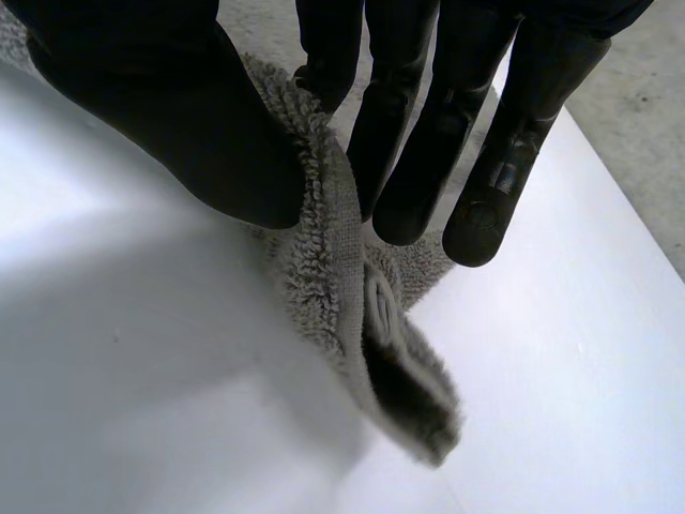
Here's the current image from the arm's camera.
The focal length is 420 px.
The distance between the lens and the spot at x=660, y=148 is 53.6 cm.
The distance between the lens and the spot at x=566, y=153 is 51.0 cm.
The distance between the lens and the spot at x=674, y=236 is 55.0 cm.
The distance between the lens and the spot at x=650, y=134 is 53.9 cm.
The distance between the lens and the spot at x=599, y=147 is 58.0 cm.
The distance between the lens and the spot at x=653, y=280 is 48.9 cm.
